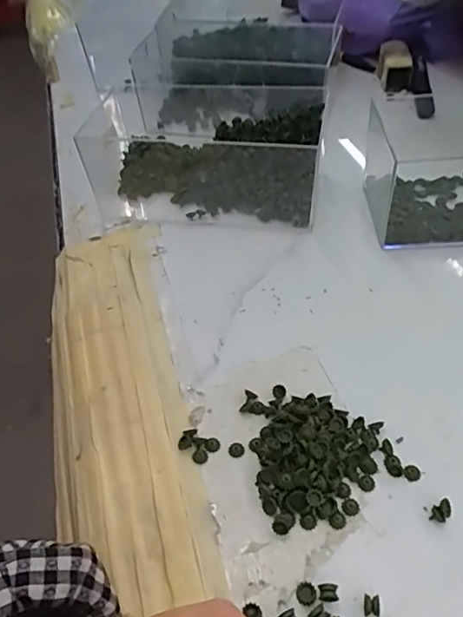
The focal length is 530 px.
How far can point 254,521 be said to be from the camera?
25.4 centimetres

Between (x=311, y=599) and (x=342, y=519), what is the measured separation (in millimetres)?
40

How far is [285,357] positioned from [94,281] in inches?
5.88

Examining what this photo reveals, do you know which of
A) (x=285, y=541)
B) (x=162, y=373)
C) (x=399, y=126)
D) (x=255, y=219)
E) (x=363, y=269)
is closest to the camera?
(x=285, y=541)

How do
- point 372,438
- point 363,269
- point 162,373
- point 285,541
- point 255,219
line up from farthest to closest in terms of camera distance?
point 255,219 → point 363,269 → point 162,373 → point 372,438 → point 285,541

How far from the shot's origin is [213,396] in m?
0.308

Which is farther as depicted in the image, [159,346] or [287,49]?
[287,49]

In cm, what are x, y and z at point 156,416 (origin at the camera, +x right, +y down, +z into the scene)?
(-4.2, 6.0, 29.2)

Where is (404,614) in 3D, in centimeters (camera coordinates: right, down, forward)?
(7.4, 13.1, 22.3)

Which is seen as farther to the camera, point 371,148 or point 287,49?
point 287,49

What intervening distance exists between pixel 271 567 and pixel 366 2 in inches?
21.23

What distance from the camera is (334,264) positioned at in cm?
37.3

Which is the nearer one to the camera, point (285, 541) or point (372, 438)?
point (285, 541)

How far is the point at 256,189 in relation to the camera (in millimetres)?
415

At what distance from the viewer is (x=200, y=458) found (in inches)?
11.00

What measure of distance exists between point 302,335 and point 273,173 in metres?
0.150

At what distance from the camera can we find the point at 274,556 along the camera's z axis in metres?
0.244

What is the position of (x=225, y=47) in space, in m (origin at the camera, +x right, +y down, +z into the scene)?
(-0.006, -0.260, 0.532)

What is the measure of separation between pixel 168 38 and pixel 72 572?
50.5 centimetres

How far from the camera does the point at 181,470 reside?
273 mm

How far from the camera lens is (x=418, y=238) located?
373 millimetres

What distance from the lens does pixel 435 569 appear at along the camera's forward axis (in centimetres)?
23.5

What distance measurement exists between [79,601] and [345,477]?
0.135m
